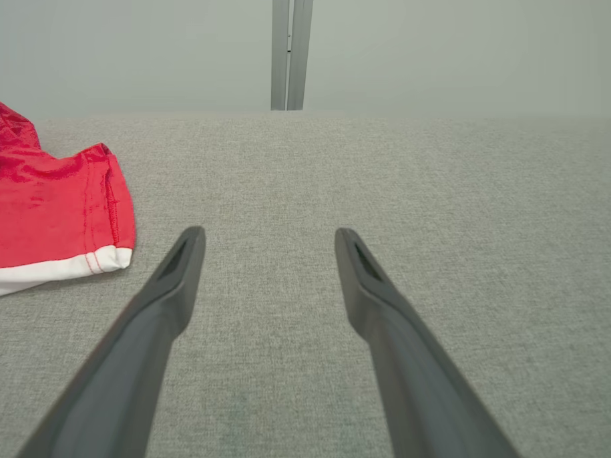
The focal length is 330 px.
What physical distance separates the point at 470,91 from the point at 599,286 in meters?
0.704

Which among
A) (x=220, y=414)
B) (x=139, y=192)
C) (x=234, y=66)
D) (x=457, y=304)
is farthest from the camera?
(x=234, y=66)

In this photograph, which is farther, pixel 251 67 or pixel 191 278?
pixel 251 67

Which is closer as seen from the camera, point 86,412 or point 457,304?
point 86,412

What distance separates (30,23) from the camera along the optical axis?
1.694 ft

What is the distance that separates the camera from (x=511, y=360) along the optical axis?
7.09 inches

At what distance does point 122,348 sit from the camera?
0.060 m

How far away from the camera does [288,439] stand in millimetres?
143

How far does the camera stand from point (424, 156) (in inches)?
12.71

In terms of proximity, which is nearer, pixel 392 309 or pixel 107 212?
pixel 392 309

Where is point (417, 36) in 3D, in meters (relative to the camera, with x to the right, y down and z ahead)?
(0.229, -0.398, 0.688)

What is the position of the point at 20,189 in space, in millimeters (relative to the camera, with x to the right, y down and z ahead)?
(-211, -29, 210)

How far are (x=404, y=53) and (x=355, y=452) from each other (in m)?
0.756

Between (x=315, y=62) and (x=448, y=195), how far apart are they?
0.529 m

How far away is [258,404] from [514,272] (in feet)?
0.578

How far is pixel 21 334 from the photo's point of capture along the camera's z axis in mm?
153

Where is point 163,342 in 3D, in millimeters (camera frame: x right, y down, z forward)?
(-32, 26, 70)

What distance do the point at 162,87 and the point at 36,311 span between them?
61.8 centimetres

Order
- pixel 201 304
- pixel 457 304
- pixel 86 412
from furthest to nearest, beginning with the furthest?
pixel 457 304
pixel 201 304
pixel 86 412

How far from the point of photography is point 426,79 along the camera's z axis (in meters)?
0.755

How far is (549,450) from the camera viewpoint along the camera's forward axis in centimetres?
15.5

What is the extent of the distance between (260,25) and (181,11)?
153 mm

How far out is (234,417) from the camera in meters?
0.145
